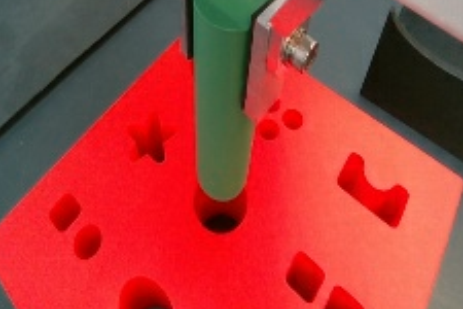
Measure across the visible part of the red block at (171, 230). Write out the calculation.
Actual span ~ 25.8 cm
Endpoints: (25, 197), (430, 290)
Span in the image = sqrt((430 - 25)**2 + (290 - 197)**2) = 416 px
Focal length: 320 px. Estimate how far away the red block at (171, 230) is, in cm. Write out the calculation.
Distance = focal length * actual span / span in the image = 320 * 25.8 / 416 = 19.8 cm
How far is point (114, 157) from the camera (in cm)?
23.3
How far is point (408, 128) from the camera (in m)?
0.29
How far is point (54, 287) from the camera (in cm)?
19.2
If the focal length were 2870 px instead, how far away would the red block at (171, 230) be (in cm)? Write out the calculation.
Distance = focal length * actual span / span in the image = 2870 * 25.8 / 416 = 178.0 cm
